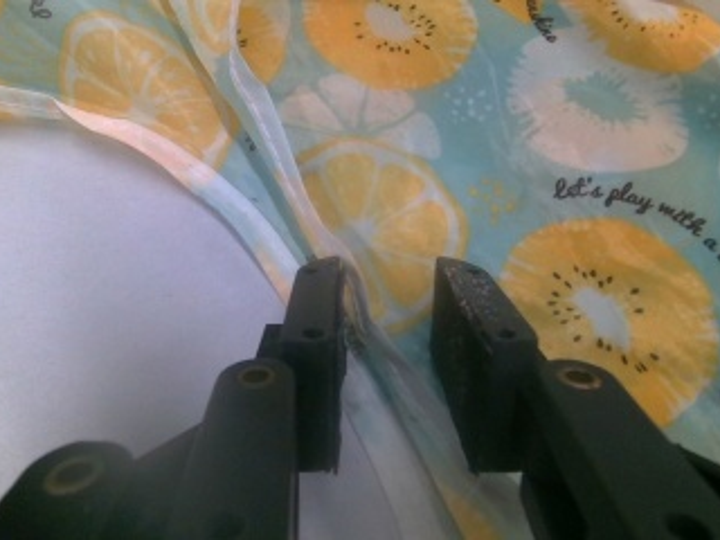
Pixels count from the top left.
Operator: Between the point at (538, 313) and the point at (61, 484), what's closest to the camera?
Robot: the point at (61, 484)
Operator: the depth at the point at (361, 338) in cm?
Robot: 9.3 centimetres
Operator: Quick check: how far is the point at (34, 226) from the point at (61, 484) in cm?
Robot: 9.1 centimetres
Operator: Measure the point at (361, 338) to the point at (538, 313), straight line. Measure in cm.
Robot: 3.4 centimetres
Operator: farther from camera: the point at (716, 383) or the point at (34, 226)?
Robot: the point at (34, 226)
